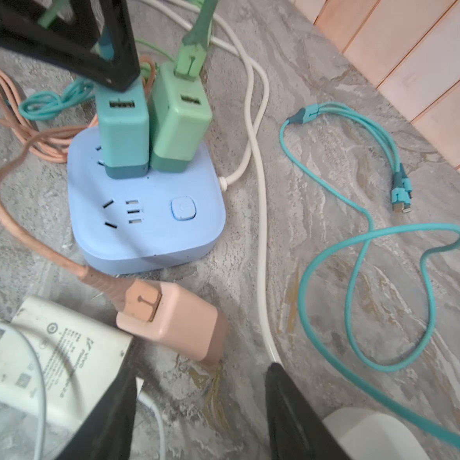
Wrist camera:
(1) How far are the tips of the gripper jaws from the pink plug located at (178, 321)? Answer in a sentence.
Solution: The pink plug located at (178, 321) sits 30 millimetres from the gripper's fingertips.
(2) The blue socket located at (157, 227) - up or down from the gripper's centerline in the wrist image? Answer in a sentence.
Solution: To face the blue socket located at (157, 227) head-on, the arm should shift in its camera frame up.
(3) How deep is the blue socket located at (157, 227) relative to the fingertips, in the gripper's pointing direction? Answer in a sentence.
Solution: The along-axis distance from the fingertips to the blue socket located at (157, 227) works out to 83 millimetres.
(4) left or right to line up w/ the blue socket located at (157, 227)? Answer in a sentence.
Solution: The lateral correction needed for the blue socket located at (157, 227) is to the left.
